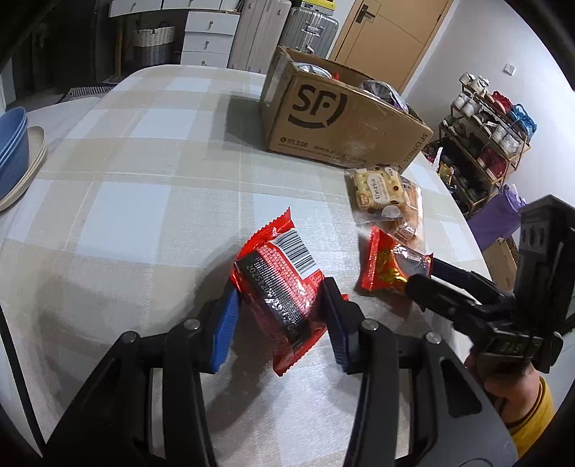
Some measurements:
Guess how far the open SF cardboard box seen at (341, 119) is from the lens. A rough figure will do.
Roughly 21 cm from the viewpoint.
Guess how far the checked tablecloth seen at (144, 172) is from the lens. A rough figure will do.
Roughly 18 cm from the viewpoint.
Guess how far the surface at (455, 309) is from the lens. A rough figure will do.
Roughly 10 cm from the viewpoint.
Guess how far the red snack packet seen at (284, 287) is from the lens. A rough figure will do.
Roughly 11 cm from the viewpoint.
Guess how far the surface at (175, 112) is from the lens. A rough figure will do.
Roughly 24 cm from the viewpoint.
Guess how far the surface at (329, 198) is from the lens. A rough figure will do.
Roughly 23 cm from the viewpoint.
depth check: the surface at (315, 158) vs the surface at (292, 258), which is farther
The surface at (315, 158) is more distant.
